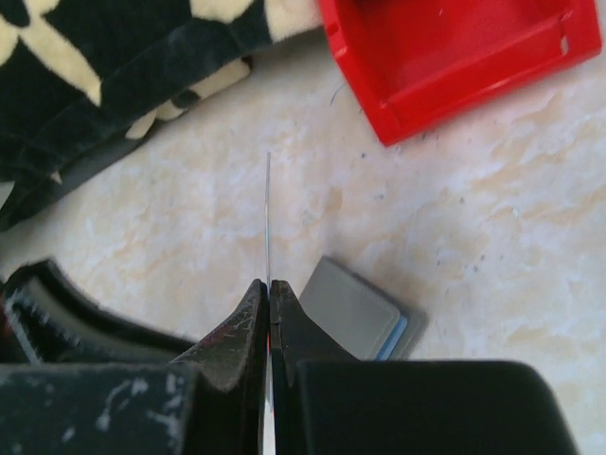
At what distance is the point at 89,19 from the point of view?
0.976 ft

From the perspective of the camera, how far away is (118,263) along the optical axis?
41.8cm

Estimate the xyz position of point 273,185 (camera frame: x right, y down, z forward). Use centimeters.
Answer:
(-2.5, -3.4, 33.6)

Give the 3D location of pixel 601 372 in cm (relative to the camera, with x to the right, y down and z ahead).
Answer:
(15.0, 7.3, 21.0)

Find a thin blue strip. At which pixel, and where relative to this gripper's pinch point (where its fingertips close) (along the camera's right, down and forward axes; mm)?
(398, 335), offset (67, 42, 97)

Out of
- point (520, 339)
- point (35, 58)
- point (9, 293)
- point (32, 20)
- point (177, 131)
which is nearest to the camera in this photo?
point (9, 293)

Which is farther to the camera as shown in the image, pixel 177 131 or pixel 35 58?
pixel 177 131

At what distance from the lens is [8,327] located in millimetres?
172

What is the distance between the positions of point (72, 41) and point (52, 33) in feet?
0.050

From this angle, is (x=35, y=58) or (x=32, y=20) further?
(x=35, y=58)

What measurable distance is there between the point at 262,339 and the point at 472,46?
0.260m

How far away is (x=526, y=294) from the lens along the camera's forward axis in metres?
0.233

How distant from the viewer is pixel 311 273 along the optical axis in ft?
0.995

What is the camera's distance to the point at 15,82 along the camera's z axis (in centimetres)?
33.9

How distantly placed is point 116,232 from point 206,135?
15.0 centimetres

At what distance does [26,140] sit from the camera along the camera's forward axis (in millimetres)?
390

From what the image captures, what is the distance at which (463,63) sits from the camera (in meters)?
0.226

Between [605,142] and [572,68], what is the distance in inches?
1.92
